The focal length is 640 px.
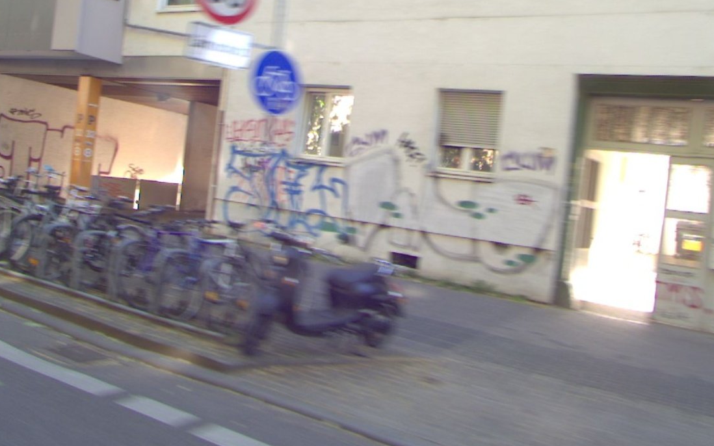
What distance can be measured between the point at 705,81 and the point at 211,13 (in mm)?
7120

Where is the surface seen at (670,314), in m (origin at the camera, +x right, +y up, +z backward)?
(4.56, -1.28, -9.76)

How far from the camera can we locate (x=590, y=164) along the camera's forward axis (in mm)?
10663

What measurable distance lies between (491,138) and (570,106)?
1308 millimetres

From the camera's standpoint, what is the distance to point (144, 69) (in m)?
14.3

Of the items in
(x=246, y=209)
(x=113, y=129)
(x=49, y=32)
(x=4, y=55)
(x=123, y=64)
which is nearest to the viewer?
(x=246, y=209)

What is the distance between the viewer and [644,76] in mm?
9391

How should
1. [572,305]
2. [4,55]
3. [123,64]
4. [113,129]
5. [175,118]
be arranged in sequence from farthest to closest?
[175,118]
[113,129]
[4,55]
[123,64]
[572,305]

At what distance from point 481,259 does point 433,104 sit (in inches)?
102

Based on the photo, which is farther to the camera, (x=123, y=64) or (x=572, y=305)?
(x=123, y=64)

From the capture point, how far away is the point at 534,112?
396 inches

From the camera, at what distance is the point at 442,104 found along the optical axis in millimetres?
10941

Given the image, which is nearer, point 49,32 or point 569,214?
point 569,214

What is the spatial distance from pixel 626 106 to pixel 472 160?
245 cm

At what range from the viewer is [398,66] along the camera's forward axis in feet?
36.5

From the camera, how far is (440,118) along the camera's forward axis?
11.0m

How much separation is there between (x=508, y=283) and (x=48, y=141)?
1491cm

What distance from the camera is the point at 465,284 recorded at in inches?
417

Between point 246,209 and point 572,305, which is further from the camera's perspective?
point 246,209

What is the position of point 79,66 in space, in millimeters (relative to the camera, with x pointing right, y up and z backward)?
(-6930, 3749, -15428)

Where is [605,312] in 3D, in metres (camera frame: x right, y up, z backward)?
(3.85, -1.32, -10.32)

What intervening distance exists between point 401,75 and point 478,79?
1367 millimetres

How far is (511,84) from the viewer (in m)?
10.2
